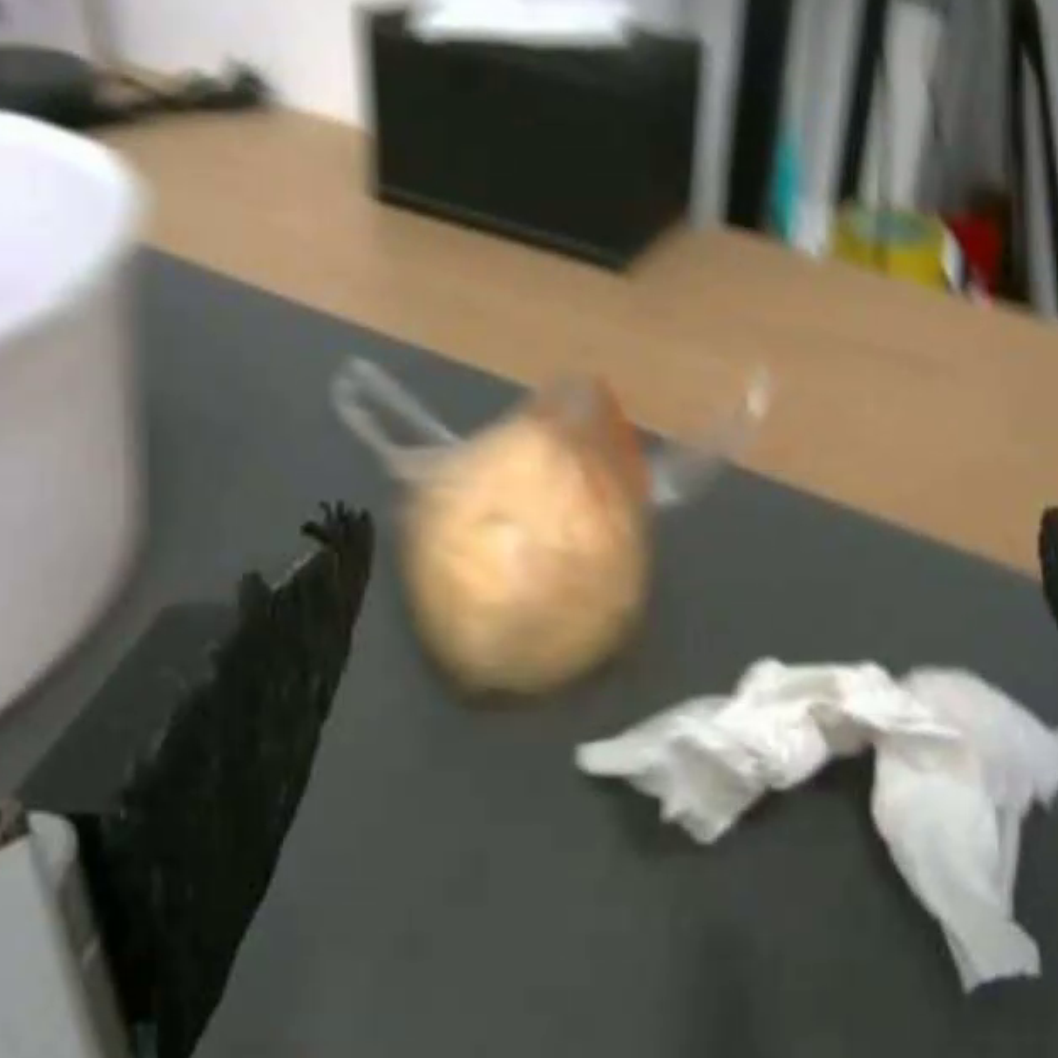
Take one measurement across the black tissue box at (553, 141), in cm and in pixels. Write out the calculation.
Real span ≈ 23.1 cm
Edges: (369, 122), (692, 156)
Apparent span = sqrt((692 - 369)^2 + (156 - 122)^2) = 325 px
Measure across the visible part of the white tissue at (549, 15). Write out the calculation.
Real span ≈ 15.5 cm
Edges: (411, 8), (629, 20)
Apparent span = sqrt((629 - 411)^2 + (20 - 8)^2) = 218 px
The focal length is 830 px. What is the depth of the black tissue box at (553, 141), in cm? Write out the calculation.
Distance = focal length * real span / apparent span = 830 * 23.1 / 325 = 59.0 cm
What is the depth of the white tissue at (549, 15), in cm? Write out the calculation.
Distance = focal length * real span / apparent span = 830 * 15.5 / 218 = 59.0 cm
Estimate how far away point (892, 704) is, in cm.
23.4
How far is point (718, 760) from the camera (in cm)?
23.0
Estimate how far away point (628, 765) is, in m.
0.241
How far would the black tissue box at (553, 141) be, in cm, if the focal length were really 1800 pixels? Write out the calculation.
Distance = focal length * real span / apparent span = 1800 * 23.1 / 325 = 127.9 cm
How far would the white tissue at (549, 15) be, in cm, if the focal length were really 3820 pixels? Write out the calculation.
Distance = focal length * real span / apparent span = 3820 * 15.5 / 218 = 271.6 cm
